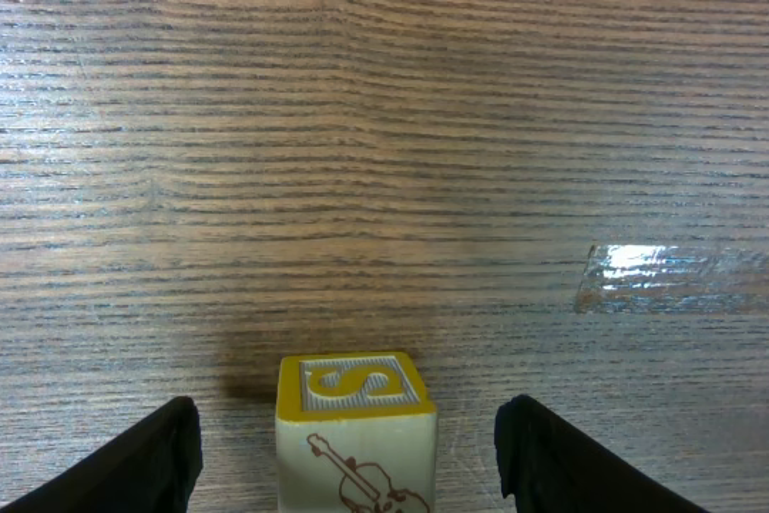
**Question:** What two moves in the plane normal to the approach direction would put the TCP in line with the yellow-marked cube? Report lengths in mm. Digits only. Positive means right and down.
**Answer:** [1, -9]

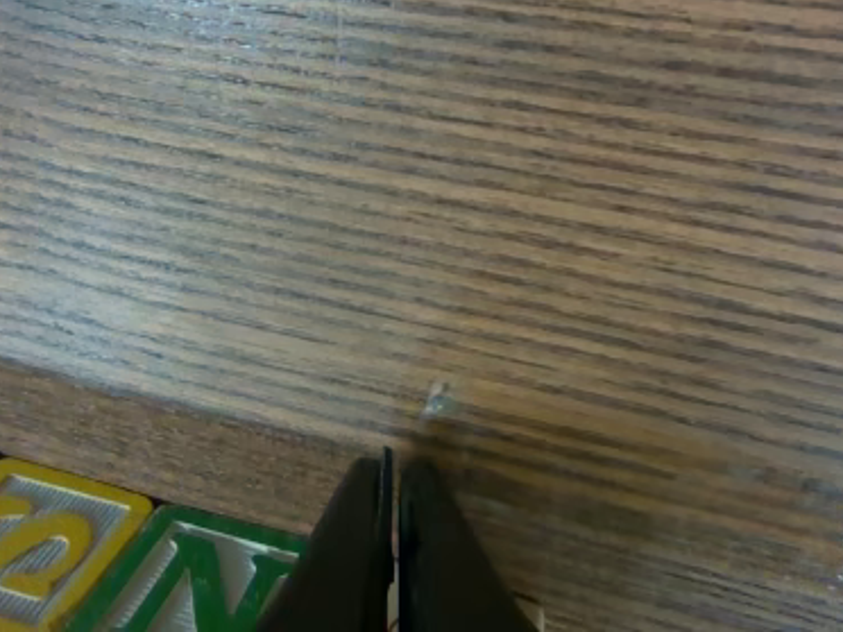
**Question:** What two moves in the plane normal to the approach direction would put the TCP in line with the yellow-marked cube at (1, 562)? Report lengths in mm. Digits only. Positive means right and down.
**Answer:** [-55, 15]

